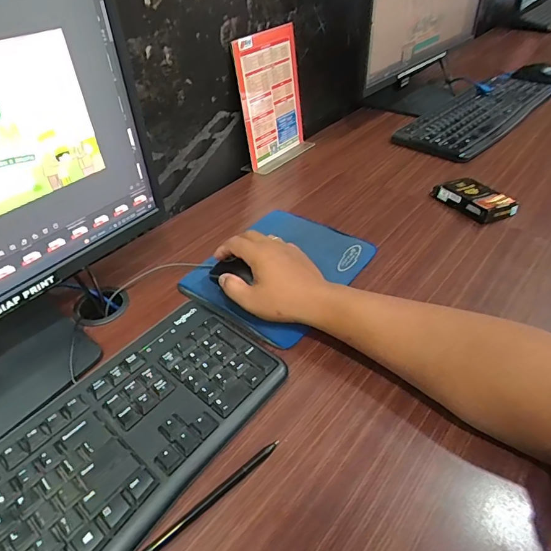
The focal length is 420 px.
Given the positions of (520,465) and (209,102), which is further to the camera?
(209,102)

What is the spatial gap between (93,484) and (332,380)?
22.9 centimetres

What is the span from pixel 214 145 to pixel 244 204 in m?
0.114

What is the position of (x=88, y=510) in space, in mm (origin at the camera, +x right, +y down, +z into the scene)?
(-141, 177, 312)

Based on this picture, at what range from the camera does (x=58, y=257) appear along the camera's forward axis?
41.9 cm

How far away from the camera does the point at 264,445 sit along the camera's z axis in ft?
1.191

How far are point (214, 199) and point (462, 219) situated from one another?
0.374 metres

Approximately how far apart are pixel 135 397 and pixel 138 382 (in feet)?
0.051

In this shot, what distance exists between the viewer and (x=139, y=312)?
1.608 ft

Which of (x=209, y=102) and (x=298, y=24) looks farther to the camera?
(x=298, y=24)

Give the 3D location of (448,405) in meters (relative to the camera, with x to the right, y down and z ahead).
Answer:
(0.149, 0.113, 0.369)

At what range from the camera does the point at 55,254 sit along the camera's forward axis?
416mm

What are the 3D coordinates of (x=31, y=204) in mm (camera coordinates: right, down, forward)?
(-230, -67, 381)

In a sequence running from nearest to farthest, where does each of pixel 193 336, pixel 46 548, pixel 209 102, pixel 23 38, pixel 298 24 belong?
pixel 46 548
pixel 23 38
pixel 193 336
pixel 209 102
pixel 298 24

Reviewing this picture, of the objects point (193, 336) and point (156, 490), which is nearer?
point (156, 490)

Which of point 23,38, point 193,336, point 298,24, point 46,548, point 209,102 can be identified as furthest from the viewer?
point 298,24

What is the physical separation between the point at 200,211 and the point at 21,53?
0.336 meters

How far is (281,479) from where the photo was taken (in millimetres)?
342

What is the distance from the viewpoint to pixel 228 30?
607 mm

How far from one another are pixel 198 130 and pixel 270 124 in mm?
150

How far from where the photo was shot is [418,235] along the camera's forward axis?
0.560 meters

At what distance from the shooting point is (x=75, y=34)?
35.3 cm

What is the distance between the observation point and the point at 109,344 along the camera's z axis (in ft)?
1.490
